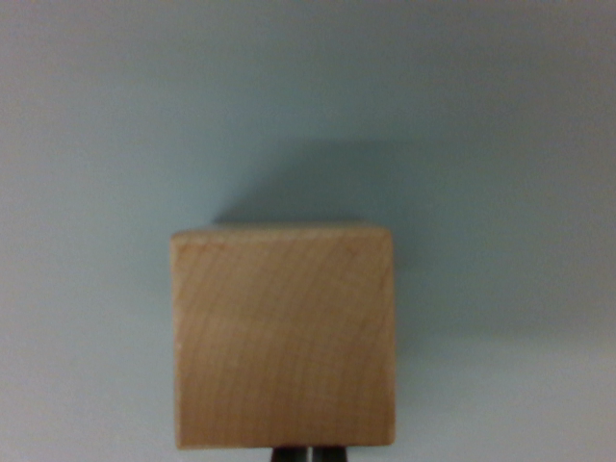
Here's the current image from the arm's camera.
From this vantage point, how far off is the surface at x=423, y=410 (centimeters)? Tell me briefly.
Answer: Roughly 15.8 centimetres from the viewpoint.
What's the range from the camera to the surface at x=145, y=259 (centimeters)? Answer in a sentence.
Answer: Its depth is about 15.2 centimetres.
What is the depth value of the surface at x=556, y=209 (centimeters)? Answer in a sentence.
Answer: I'd estimate 15.3 centimetres.
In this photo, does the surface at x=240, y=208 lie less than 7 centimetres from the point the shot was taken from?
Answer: No
